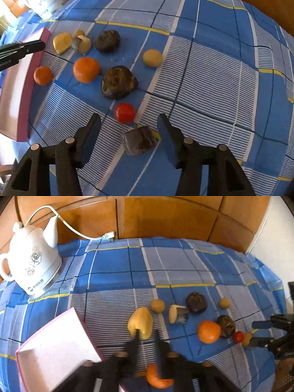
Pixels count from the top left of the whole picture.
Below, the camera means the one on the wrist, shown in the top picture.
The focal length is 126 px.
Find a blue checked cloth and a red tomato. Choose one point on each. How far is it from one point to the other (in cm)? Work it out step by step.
Blue checked cloth: pixel (213, 62), depth ≈ 15.6 cm
Red tomato: pixel (124, 113), depth ≈ 14.3 cm
Offset in the image plane ≈ 14.8 cm
Depth offset = 15.6 - 14.3 = 1.3 cm
Total distance = sqrt(offset in the image plane^2 + depth offset^2) = sqrt(14.8^2 + 1.3^2) = 14.9 cm
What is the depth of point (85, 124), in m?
0.168
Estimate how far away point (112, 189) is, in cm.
12.0
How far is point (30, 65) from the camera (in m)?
0.218
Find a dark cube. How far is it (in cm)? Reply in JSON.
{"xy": [139, 141], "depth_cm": 11.4}
